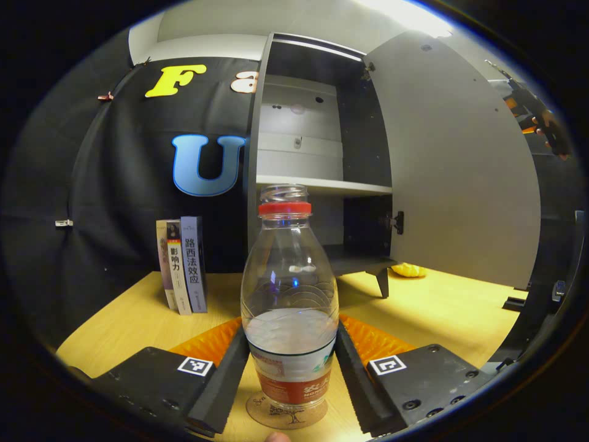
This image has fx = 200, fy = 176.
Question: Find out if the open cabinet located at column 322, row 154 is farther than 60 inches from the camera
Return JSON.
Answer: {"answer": false}

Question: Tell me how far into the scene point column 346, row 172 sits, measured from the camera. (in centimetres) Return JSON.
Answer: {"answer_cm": 67.9}

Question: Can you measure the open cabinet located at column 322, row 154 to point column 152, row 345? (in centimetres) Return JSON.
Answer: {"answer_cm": 79.5}

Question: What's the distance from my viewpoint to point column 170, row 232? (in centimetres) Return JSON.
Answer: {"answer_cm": 34.9}

